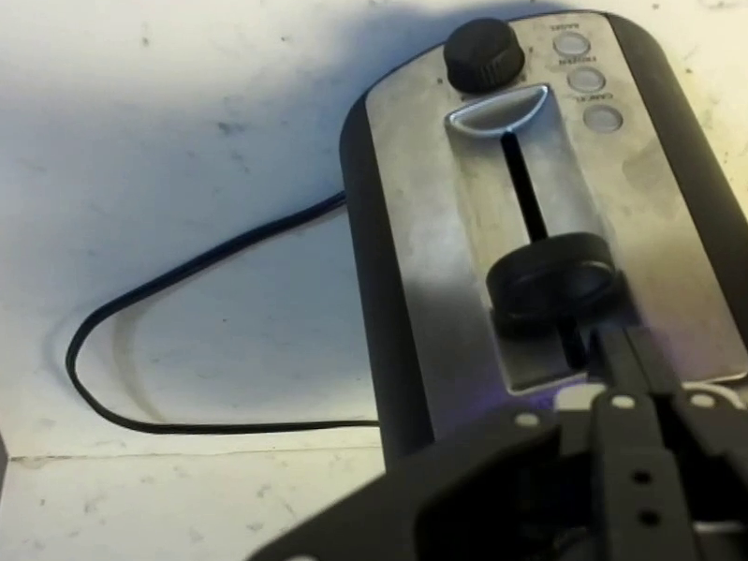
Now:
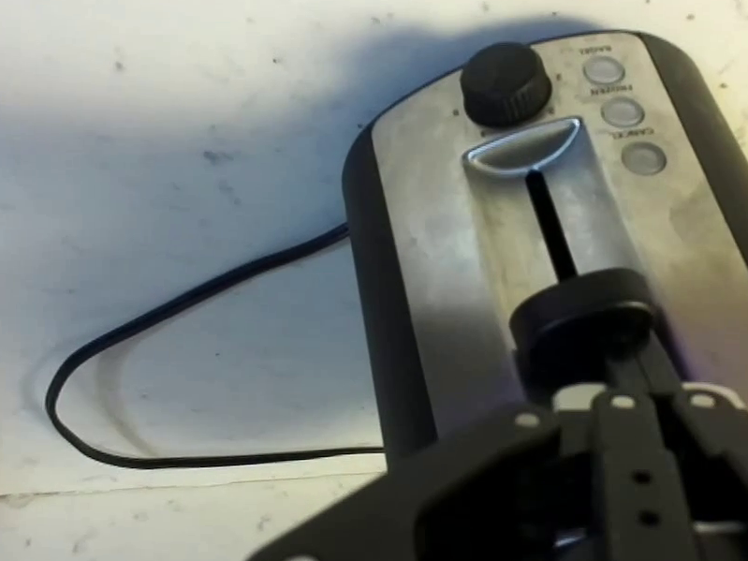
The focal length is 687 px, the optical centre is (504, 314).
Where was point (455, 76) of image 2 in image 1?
[439, 49]
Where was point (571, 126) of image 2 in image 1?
[540, 92]
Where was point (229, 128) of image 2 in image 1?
[241, 100]
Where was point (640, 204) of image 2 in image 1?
[597, 156]
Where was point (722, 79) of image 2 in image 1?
[687, 64]
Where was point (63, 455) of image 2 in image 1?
[78, 418]
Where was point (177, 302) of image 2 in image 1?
[189, 265]
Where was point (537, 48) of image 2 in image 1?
[514, 24]
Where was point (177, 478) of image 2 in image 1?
[183, 446]
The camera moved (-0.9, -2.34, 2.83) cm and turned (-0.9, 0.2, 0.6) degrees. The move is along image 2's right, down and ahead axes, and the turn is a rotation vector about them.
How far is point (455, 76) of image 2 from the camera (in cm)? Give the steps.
Same point in image 1: (439, 49)
Lens distortion: small
Without the rotation = (439, 49) rotated by (0.9, -0.2, -0.6) degrees = (433, 37)
Disparity in y = 37 - 76 = -39 px
Pixels from centre = 37 - 314 = -277 px
Depth = (focal length * move down - pixels from centre * move ahead) / disparity = (687 * (-2.34) - (-277) * 2.83) / (-39) = (-1607.58 - (-783.91)) / (-39) = -823.67 / (-39) = 21.1 cm
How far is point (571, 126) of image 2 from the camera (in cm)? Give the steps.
Same point in image 1: (540, 92)
Lens distortion: small
Without the rotation = (540, 92) rotated by (0.9, -0.2, -0.6) degrees = (535, 80)
Disparity in y = 80 - 126 = -46 px
Pixels from centre = 80 - 314 = -234 px
Depth = (focal length * move down - pixels from centre * move ahead) / disparity = (687 * (-2.34) - (-234) * 2.83) / (-46) = (-1607.58 - (-662.22)) / (-46) = -945.36 / (-46) = 20.6 cm
